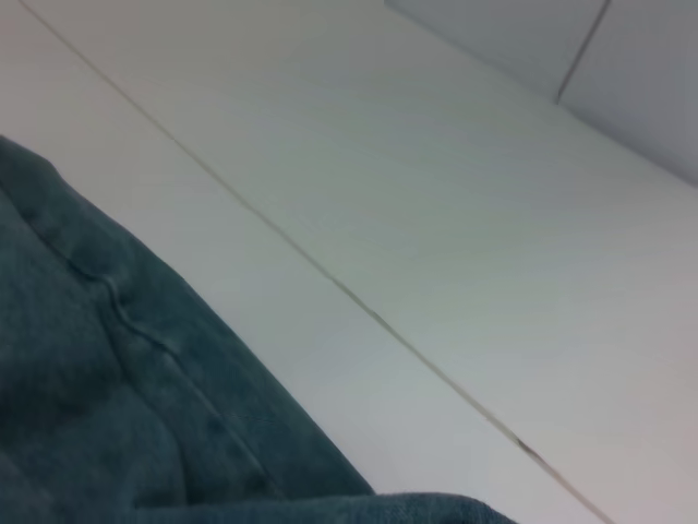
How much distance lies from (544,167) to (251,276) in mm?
419

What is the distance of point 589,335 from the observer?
1.478ft

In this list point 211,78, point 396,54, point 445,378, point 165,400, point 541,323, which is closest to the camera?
point 165,400

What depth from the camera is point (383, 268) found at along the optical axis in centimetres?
43.9

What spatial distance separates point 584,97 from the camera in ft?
2.917

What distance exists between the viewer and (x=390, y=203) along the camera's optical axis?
0.519m

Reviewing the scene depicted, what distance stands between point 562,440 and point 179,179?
291mm

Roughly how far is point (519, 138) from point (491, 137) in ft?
0.154

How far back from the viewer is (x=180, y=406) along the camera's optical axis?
0.276 meters

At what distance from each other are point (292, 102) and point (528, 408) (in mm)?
378

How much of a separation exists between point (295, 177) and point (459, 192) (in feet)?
0.511

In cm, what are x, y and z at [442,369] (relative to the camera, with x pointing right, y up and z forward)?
(4.8, -6.0, 37.1)

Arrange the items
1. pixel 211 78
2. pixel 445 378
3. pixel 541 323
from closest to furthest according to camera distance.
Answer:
pixel 445 378 → pixel 541 323 → pixel 211 78

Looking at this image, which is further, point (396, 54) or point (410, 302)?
point (396, 54)

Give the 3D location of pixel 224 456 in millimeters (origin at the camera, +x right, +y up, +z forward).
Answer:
(-53, -77, 265)

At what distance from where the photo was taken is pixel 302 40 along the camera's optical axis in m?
0.785

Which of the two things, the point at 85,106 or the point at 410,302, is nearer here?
the point at 410,302

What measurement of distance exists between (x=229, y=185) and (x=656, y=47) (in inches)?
24.32

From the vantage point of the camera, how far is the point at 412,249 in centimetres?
47.2

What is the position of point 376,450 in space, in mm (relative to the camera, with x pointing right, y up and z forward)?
(10, -87, 308)

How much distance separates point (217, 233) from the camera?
1.356ft

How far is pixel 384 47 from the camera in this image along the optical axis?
0.876 meters

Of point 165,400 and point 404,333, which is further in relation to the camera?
point 404,333
